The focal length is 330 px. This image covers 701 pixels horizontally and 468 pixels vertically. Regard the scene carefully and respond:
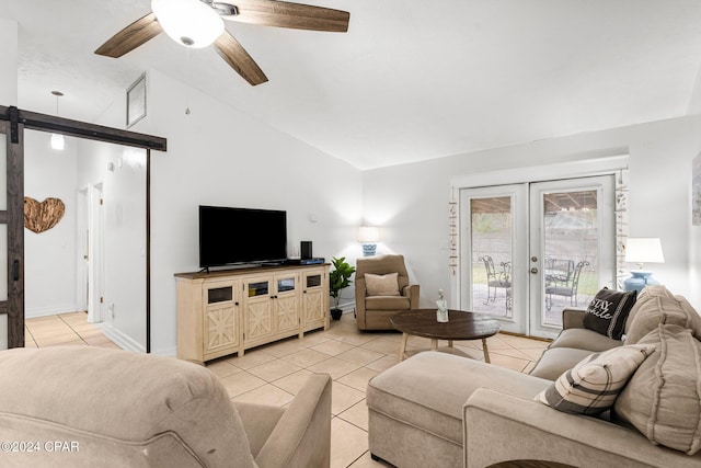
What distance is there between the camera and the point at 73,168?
17.3ft

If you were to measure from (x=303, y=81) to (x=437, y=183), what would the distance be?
2386 millimetres

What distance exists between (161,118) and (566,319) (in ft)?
13.9

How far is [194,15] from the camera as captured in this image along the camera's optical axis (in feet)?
4.78

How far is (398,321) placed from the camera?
3.05m

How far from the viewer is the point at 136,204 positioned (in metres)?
3.41

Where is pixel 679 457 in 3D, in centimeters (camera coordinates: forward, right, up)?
(95, 95, -65)

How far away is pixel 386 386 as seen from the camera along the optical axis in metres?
1.74

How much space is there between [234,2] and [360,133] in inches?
106

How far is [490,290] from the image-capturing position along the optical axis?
4.32 metres

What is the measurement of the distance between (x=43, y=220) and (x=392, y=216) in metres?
5.32

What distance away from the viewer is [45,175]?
5.01m

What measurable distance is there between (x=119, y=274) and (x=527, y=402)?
4237 mm

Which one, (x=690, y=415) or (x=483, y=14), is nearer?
(x=690, y=415)

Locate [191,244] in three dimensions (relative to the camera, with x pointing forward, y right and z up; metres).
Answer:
(3.49, -1.70, -0.12)

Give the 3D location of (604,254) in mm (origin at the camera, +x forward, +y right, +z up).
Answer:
(3525, 2723, -223)

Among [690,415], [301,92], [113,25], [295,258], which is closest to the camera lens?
[690,415]

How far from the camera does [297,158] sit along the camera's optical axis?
4.60 m

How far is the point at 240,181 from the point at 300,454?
3.33m

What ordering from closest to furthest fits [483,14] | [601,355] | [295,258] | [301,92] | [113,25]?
[601,355]
[483,14]
[113,25]
[301,92]
[295,258]

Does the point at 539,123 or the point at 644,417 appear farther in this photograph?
the point at 539,123

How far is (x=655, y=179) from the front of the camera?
312cm

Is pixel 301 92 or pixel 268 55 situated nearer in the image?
pixel 268 55
